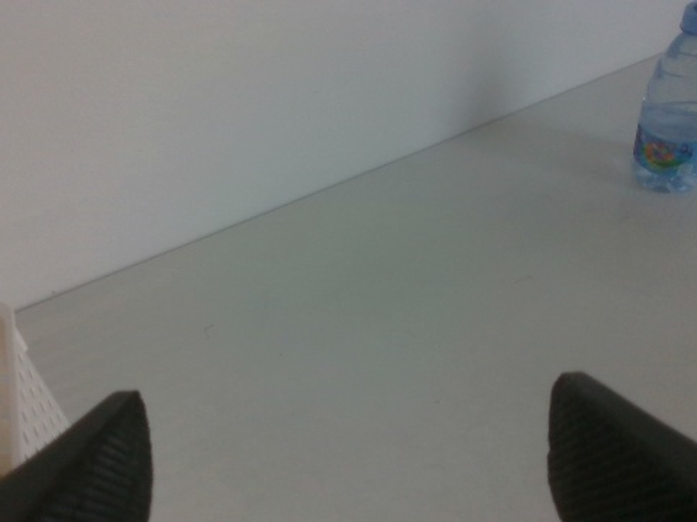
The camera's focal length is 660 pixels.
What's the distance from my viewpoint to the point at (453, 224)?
616mm
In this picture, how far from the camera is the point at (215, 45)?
544mm
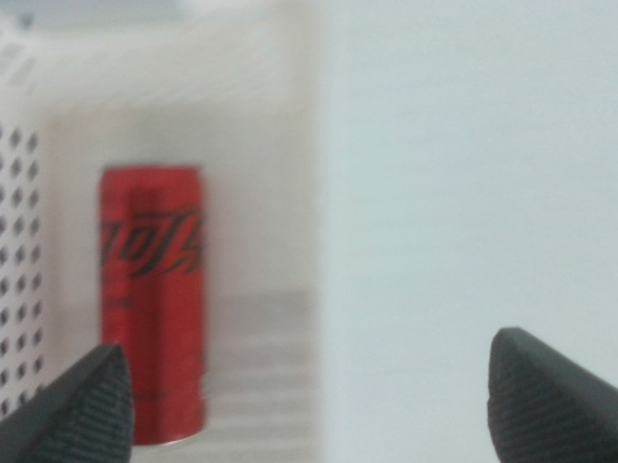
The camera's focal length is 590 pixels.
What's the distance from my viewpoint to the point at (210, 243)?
343mm
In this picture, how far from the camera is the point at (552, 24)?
344mm
